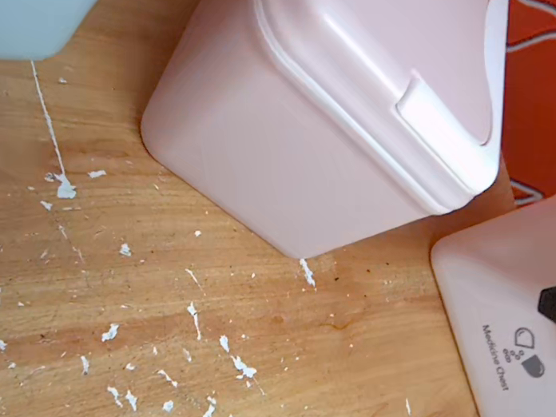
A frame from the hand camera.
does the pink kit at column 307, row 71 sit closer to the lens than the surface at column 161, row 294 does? Yes.
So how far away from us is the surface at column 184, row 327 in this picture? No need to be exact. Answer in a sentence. The surface at column 184, row 327 appears at a camera distance of 31 cm.
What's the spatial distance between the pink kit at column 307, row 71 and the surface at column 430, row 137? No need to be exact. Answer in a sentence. As the crow flies, the pink kit at column 307, row 71 to the surface at column 430, row 137 is 7 cm.
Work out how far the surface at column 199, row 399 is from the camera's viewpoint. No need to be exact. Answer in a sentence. The surface at column 199, row 399 appears at a camera distance of 30 cm.
